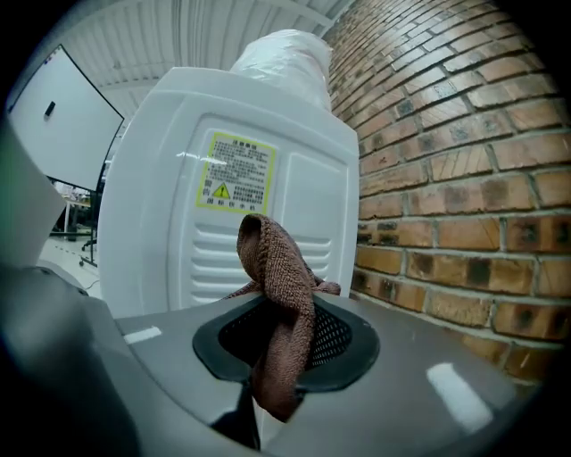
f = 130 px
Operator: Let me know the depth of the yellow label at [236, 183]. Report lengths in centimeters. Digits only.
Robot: 10
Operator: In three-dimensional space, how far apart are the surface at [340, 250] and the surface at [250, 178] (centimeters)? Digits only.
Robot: 12
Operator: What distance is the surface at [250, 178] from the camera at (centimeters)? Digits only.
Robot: 11
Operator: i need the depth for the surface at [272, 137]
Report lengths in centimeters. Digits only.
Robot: 12
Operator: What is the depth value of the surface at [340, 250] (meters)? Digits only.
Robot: 0.15
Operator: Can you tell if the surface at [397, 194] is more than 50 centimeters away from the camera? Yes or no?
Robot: No.
